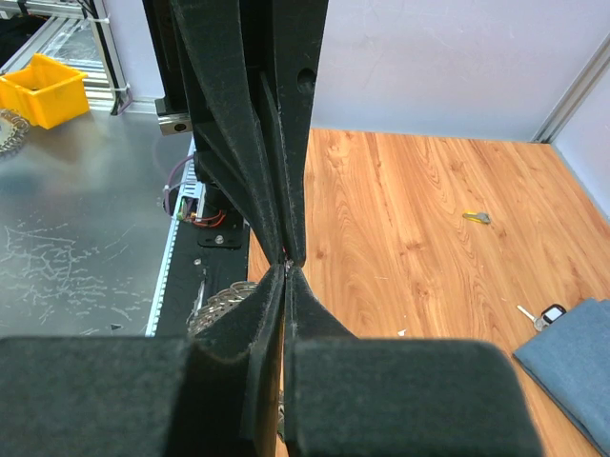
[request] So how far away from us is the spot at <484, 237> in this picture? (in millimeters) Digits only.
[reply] 676
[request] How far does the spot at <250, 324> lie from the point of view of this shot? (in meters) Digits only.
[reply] 0.087
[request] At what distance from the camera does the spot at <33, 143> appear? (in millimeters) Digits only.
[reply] 702
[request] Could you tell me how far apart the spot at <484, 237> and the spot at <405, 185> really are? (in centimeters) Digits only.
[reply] 17.8
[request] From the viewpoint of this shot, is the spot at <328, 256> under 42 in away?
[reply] Yes
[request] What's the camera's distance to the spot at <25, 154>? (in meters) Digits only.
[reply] 0.681
